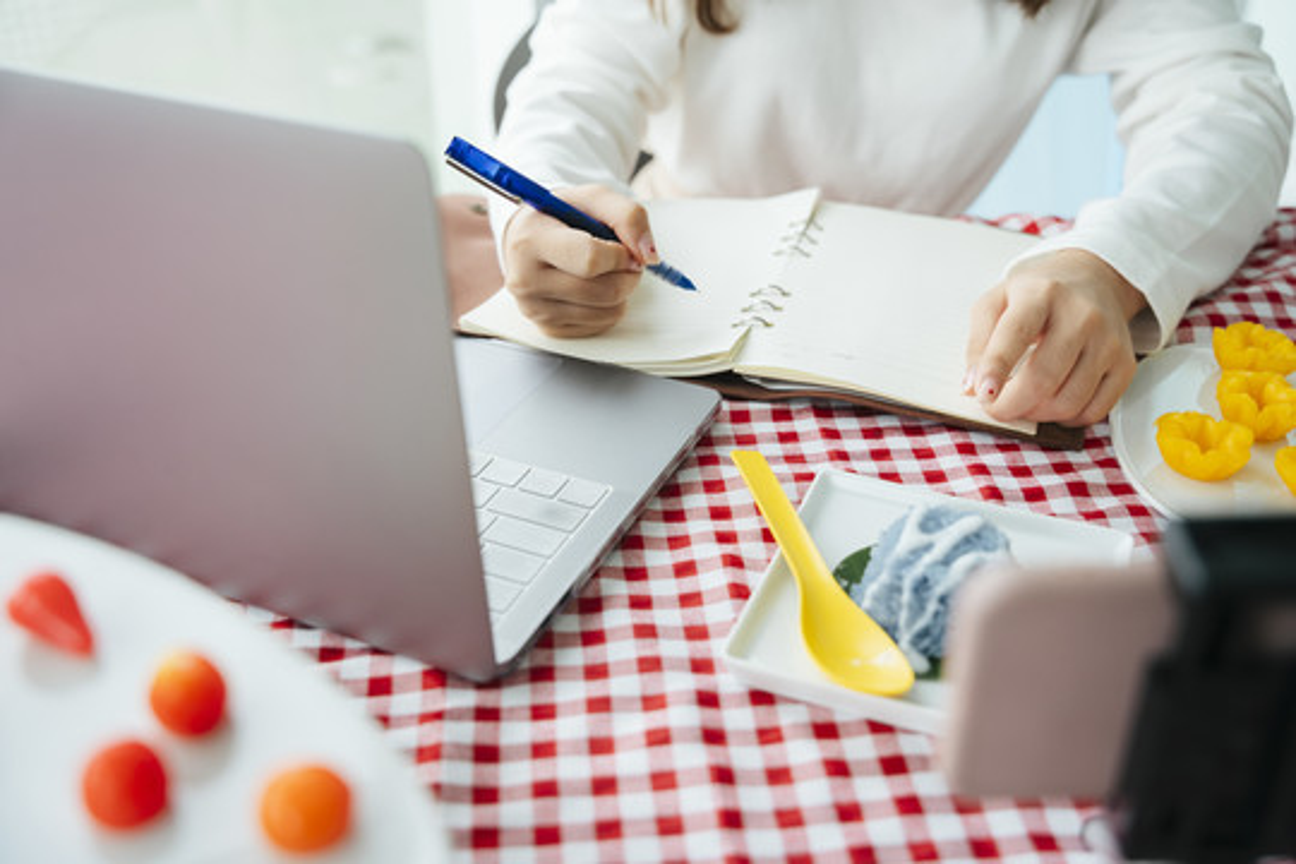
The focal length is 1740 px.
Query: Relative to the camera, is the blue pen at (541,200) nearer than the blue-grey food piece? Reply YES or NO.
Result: NO.
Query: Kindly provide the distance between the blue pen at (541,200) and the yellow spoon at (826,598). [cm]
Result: 25.8 cm.
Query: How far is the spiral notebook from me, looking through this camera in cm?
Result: 85.7 cm.
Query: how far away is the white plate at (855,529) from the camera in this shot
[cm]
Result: 70.5 cm.
